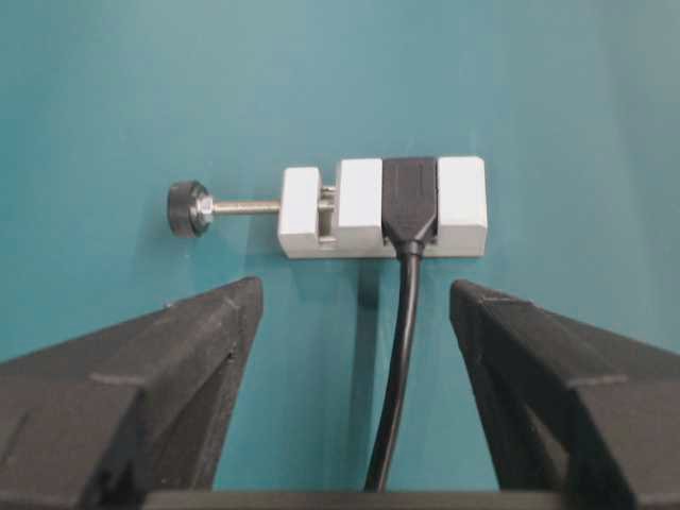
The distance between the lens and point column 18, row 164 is 27.1cm.
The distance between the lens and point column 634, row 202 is 23.0cm.
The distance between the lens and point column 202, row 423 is 12.1cm.
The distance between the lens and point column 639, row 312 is 21.2cm.
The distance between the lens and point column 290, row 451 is 20.5cm.
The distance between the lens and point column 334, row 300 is 22.7cm.
